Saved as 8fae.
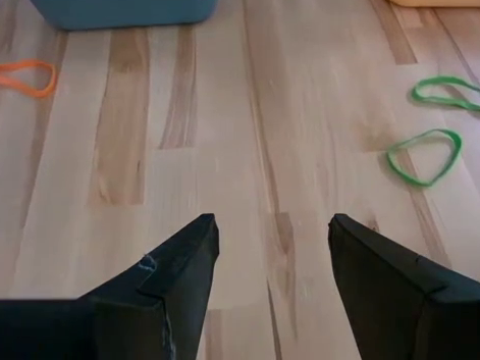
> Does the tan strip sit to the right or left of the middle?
left
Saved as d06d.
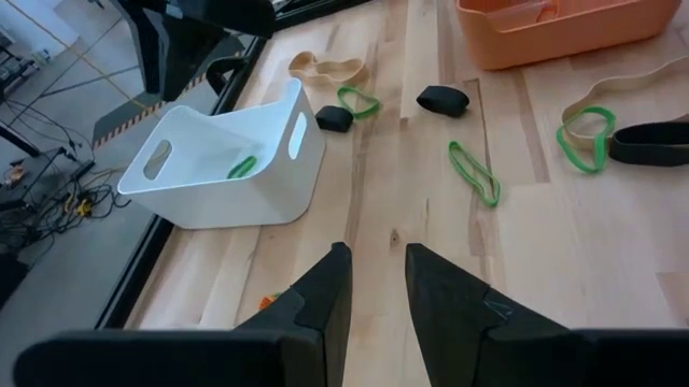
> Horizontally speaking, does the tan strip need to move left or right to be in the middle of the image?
left
